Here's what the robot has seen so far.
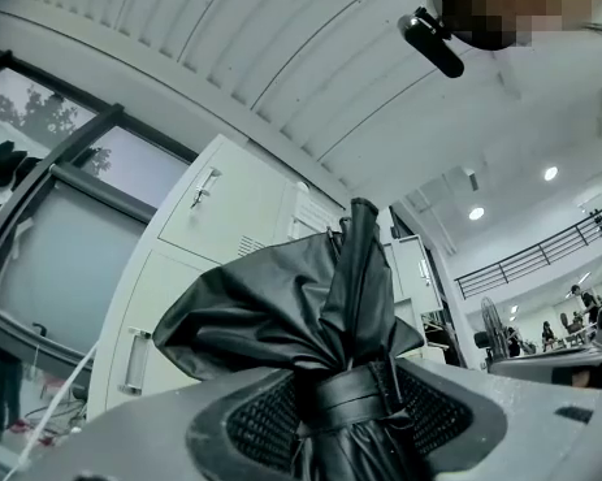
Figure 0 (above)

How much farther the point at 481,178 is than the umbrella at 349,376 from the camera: 3.40 m.
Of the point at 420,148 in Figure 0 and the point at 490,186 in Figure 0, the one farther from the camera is the point at 490,186 in Figure 0.
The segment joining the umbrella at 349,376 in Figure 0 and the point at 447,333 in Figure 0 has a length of 2.43 m.
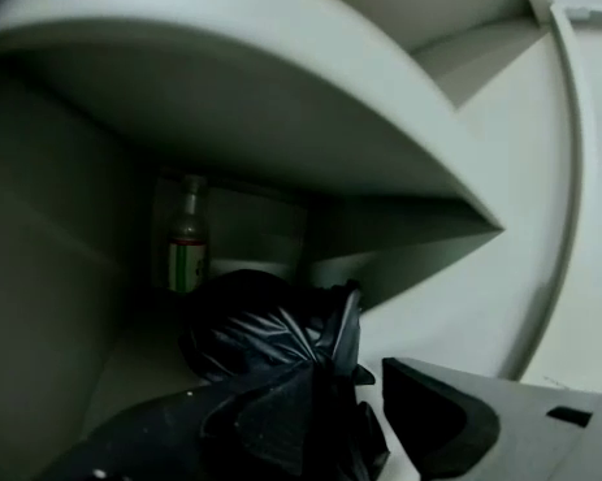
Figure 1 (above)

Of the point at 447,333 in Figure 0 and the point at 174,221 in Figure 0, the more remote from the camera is the point at 447,333 in Figure 0.
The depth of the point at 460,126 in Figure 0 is 1.27 m.
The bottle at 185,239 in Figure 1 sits 0.28 m from the camera.
